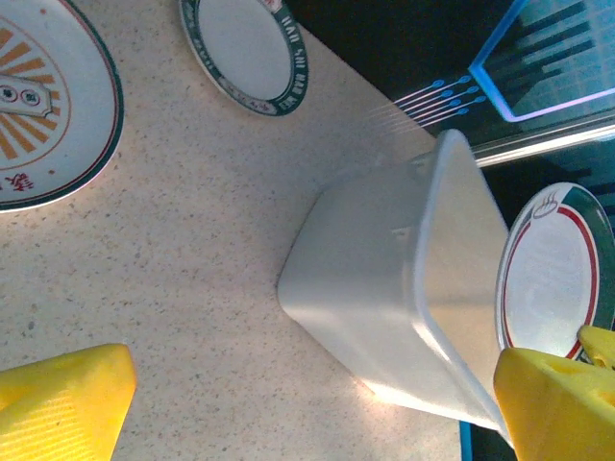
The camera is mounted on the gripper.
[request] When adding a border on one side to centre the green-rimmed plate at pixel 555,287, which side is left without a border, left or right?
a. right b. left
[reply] b. left
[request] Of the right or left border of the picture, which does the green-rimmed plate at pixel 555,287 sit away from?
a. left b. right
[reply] a. left
